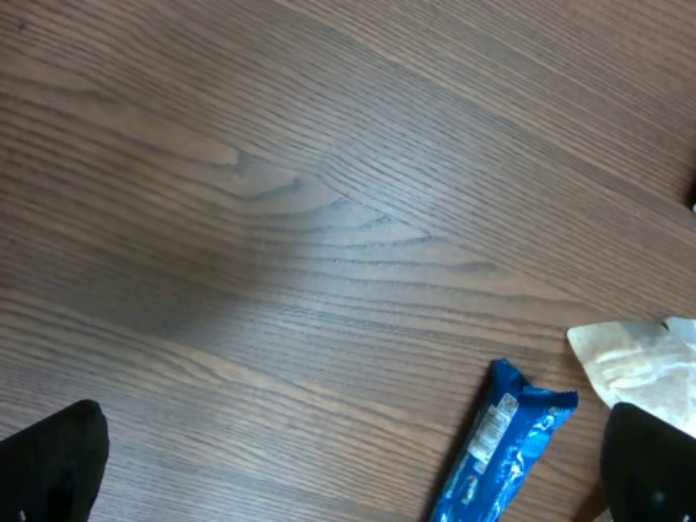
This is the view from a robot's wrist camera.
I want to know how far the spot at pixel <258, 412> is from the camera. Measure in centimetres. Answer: 30.7
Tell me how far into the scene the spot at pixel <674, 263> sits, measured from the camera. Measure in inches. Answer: 14.1
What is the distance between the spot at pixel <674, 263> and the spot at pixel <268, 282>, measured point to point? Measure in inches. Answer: 12.1
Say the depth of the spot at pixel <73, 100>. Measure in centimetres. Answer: 26.0
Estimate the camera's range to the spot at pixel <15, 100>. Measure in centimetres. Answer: 25.4
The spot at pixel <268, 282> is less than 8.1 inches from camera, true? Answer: No.
